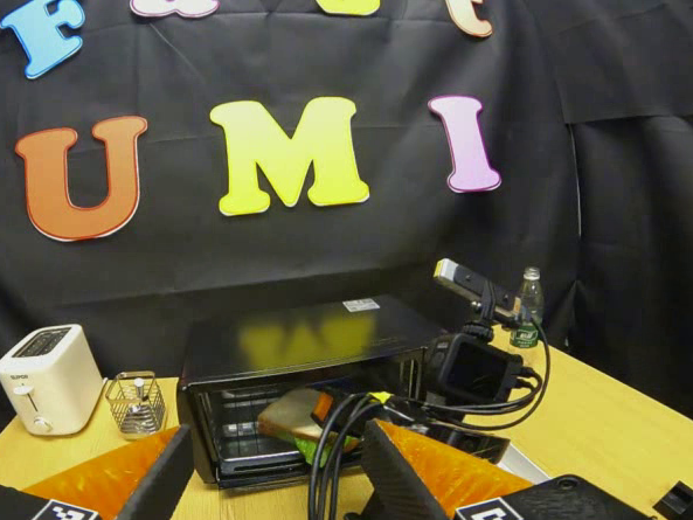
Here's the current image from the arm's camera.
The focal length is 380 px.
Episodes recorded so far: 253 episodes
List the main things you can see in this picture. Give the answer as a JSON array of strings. ["toaster", "wire basket", "toaster oven", "sandwich", "bottle", "camera", "black cables", "gripper fingers", "table", "black curtain", "colourful letters"]
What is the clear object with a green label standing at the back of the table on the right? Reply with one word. Bottle
From this vantage point, how far off is the sandwich at (298, 416)? Tell me briefly. 40.0 cm from the camera.
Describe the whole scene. A light wooden table holds several kitchen items in front of a black curtain decorated with big colourful letters. Two orange and black gripper fingers reach in from the bottom, and a device with a camera and cables sits in front of a black oven.
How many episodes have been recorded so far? So far, 253 episodes have been recorded.
